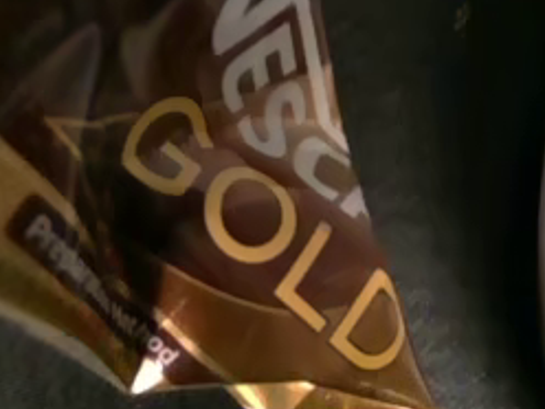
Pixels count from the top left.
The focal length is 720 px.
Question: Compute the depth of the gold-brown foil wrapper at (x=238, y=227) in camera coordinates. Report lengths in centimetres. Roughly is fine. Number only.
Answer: 9

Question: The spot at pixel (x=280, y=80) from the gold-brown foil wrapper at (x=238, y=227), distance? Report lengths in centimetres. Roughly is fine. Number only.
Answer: 2

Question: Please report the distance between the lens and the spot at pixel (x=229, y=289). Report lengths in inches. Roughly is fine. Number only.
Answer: 4

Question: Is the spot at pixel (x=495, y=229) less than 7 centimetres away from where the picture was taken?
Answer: no

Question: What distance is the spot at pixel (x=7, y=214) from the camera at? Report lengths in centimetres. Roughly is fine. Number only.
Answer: 9

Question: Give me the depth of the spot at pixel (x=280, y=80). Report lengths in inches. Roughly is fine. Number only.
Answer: 4

